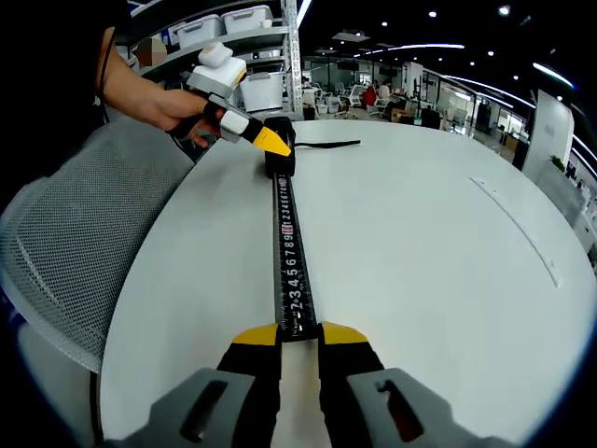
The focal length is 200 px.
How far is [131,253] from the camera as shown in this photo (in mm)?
206

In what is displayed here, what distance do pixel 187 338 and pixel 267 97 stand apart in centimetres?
130.4

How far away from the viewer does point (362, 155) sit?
1.137 feet

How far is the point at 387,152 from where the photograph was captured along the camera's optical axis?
36.2 centimetres

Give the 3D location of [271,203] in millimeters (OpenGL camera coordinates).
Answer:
(-36, 33, -239)

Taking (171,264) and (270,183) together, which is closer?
(171,264)

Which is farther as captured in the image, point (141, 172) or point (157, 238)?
point (141, 172)

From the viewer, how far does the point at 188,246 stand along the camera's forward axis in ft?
0.626

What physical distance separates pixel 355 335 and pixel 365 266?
0.085 meters

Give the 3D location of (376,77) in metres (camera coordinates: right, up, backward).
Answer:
(2.184, 4.450, -4.171)

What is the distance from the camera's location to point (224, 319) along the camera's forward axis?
0.131 m

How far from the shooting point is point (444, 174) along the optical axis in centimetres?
29.7

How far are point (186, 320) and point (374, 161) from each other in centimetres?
35.6

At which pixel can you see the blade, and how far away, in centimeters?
[291, 252], 16.6 centimeters

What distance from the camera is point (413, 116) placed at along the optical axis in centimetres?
346.1

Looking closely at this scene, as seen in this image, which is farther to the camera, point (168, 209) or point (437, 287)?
point (168, 209)

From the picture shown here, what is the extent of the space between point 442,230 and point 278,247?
186mm

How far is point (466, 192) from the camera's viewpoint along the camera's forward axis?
250mm
